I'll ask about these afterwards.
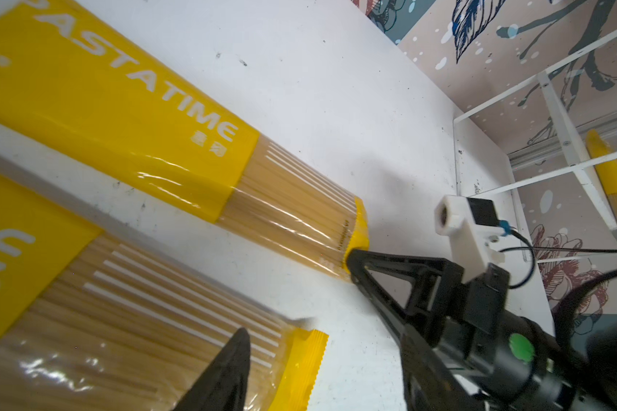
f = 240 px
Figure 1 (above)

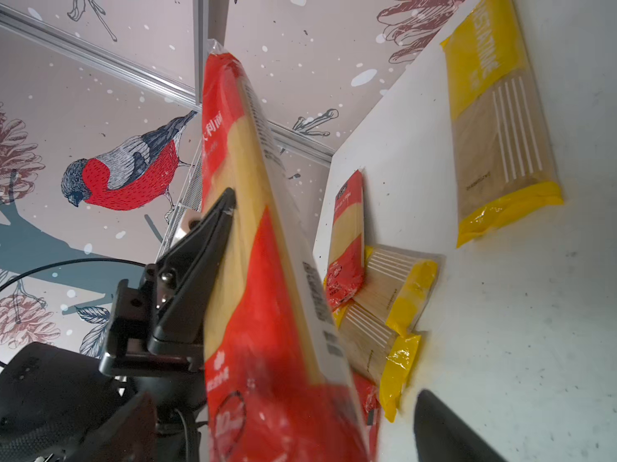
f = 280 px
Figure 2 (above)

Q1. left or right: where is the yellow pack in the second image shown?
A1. Right

